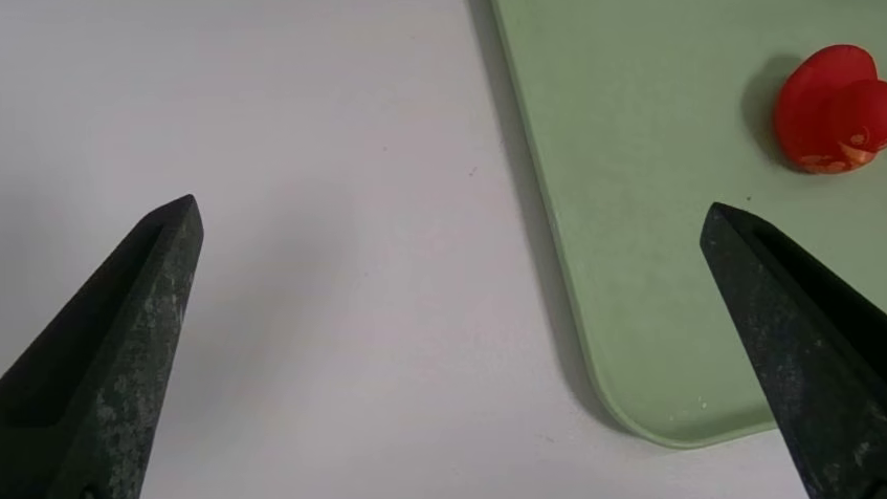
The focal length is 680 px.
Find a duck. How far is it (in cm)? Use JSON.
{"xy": [842, 109], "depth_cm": 24.7}
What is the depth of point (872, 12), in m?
0.30
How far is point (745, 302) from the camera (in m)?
0.11
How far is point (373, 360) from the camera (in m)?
0.25
